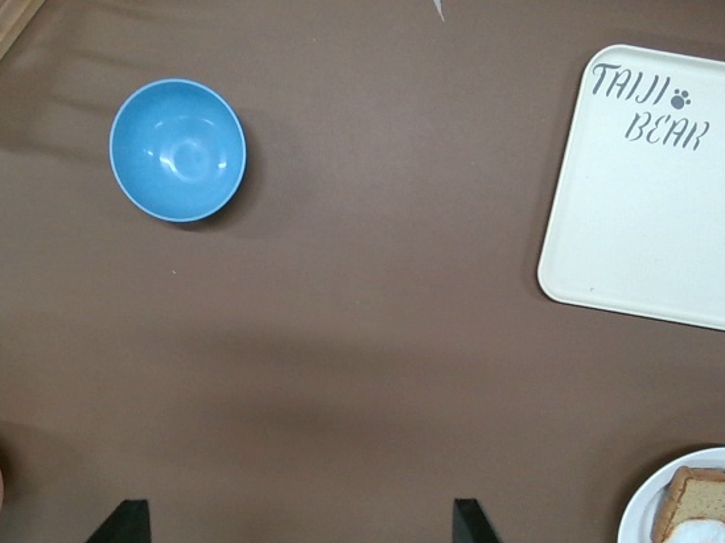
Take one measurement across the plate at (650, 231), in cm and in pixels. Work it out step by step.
Actual size ≈ 26.8 cm
Opposite edges: (643, 316), (687, 56)
Size in pixels = √((687 − 643)² + (316 − 56)²) = 264 px
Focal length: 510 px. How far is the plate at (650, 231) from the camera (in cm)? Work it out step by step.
Distance = focal length × actual size ÷ size in pixels = 510 × 26.8 ÷ 264 = 51.8 cm
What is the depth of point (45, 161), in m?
0.553
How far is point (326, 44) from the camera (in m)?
0.526
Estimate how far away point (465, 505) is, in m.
0.142
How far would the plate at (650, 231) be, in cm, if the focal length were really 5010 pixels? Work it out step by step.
Distance = focal length × actual size ÷ size in pixels = 5010 × 26.8 ÷ 264 = 508.6 cm
